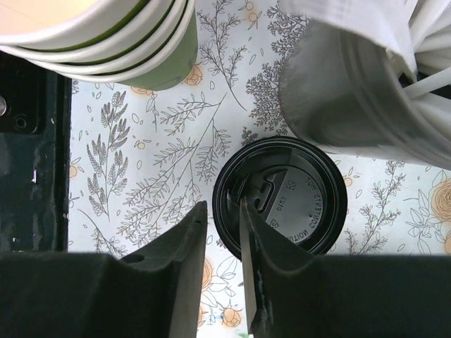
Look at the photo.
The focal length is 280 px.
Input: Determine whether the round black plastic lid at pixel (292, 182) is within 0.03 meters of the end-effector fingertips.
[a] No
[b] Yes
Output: [a]
